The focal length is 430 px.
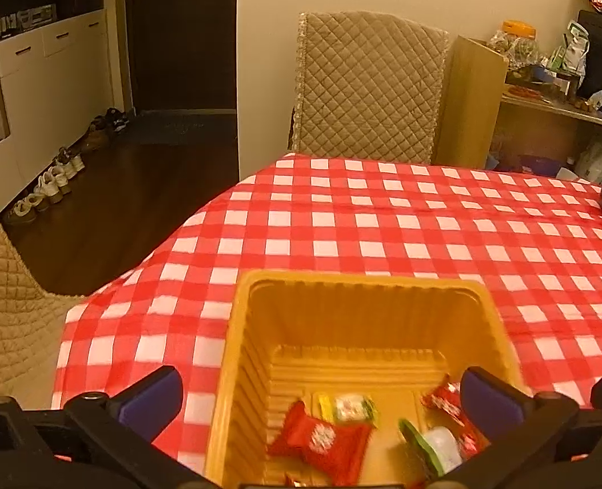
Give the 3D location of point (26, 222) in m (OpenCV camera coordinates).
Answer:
(-1.393, -0.129, 1.838)

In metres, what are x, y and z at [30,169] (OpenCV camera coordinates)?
(-1.471, -0.425, 1.957)

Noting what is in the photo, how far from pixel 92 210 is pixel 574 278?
2.05 meters

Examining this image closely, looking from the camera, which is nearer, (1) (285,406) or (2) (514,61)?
(1) (285,406)

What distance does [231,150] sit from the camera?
2.50 metres

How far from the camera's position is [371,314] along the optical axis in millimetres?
358

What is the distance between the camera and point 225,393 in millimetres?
259

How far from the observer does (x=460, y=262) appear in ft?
1.58

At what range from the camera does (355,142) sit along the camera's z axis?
49.11 inches

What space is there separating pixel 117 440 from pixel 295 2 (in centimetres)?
142.5

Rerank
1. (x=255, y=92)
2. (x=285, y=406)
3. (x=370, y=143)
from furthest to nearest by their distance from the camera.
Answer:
(x=255, y=92) > (x=370, y=143) > (x=285, y=406)

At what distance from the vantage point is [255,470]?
0.851 feet

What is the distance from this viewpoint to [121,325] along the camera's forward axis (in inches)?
15.04

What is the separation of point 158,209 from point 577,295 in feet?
6.07

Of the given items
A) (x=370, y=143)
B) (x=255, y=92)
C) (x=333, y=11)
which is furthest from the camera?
(x=255, y=92)

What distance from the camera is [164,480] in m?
0.06

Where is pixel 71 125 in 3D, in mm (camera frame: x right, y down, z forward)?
(-1448, -759, 2333)

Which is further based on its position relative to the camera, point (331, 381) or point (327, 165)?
point (327, 165)

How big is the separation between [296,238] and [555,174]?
1.22 m

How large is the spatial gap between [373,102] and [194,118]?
82.08 inches

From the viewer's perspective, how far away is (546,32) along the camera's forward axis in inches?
46.88

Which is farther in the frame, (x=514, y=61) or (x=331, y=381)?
(x=514, y=61)

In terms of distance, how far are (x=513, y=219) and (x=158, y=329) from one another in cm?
49.0
